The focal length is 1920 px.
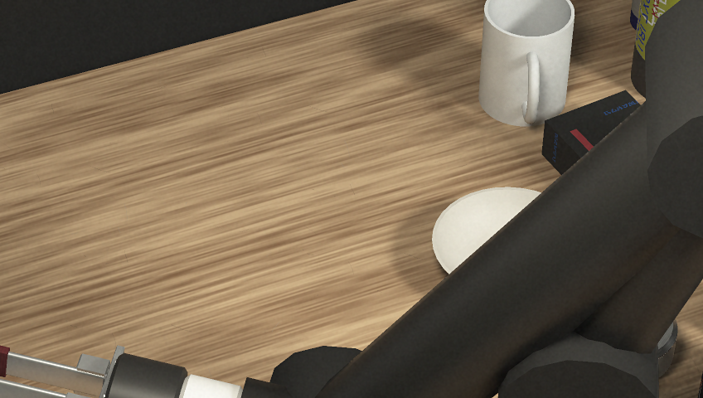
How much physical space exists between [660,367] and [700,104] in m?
0.47

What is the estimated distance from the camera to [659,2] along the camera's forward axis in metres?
1.68

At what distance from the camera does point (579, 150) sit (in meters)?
1.64

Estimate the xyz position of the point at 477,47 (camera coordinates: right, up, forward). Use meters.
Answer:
(0.119, 0.142, 1.804)

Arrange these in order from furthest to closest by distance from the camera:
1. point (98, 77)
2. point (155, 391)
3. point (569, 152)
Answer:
point (98, 77), point (569, 152), point (155, 391)

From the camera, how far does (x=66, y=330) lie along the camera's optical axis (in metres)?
1.54

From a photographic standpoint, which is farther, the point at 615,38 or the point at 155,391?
the point at 615,38

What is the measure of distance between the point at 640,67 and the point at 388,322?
37.4 cm

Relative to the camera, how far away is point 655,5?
5.520 ft

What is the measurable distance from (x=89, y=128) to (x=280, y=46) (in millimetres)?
206

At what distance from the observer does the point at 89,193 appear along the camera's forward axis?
5.433ft

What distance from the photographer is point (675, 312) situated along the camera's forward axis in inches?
47.34

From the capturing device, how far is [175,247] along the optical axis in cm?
160.8

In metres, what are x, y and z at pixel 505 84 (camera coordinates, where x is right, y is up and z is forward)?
(0.136, 0.101, 1.696)

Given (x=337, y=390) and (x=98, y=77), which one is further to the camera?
(x=98, y=77)

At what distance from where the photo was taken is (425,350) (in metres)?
1.24

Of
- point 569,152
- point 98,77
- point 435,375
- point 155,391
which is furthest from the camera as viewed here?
point 98,77

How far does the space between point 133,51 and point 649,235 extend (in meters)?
0.86

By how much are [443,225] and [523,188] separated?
7.9cm

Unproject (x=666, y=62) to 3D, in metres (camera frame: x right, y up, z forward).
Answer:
(0.183, 0.079, 1.113)

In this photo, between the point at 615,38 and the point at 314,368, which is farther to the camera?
the point at 615,38

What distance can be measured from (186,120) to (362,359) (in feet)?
1.63

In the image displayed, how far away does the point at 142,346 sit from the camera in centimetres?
152.7
